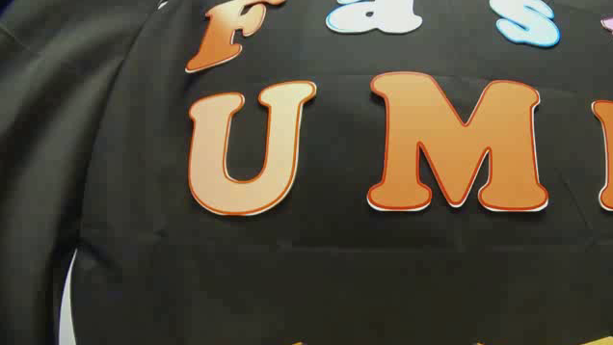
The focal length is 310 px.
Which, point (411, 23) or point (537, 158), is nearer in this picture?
point (537, 158)

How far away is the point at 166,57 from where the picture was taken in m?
0.855

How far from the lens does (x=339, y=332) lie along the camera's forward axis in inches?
22.57

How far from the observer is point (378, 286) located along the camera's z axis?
0.573 m

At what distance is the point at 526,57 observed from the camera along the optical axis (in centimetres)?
57.7

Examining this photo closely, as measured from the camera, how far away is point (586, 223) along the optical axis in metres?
0.474

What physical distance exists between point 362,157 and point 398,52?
1.015 feet

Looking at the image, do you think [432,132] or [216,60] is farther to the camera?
[216,60]

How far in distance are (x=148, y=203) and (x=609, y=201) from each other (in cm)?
114.0

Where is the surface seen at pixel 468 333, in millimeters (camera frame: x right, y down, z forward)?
(331, 391, 504)

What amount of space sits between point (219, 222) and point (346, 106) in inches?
15.90

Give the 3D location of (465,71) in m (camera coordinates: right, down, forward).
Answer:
(0.346, -0.280, 0.614)

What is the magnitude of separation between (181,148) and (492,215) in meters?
0.750

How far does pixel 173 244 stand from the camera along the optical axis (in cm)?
70.3

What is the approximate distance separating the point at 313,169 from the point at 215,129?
0.906 ft

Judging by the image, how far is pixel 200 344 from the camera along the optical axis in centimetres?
64.1

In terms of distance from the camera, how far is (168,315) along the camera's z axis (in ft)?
2.211

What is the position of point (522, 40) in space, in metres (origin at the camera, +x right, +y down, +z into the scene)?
(0.501, -0.408, 0.571)

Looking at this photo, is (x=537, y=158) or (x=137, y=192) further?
(x=137, y=192)

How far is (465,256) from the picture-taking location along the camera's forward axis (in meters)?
0.540

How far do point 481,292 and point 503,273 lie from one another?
0.223 ft
